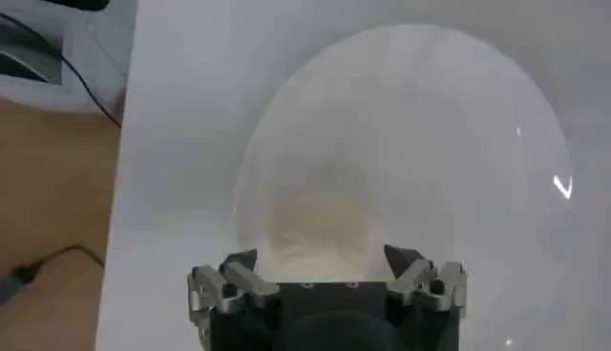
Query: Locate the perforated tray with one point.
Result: perforated tray not visible
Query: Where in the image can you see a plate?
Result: <449, 105>
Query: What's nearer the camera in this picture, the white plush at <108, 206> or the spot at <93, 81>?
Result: not in view
